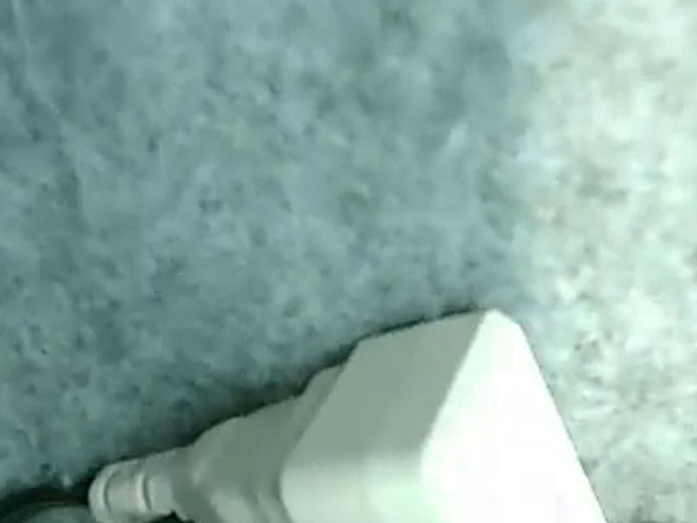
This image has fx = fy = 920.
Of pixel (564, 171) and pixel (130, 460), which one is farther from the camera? pixel (130, 460)
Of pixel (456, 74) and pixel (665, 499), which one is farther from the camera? pixel (665, 499)
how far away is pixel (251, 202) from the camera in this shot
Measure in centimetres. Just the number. 9.9
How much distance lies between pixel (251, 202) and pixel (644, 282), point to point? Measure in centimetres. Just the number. 4.2
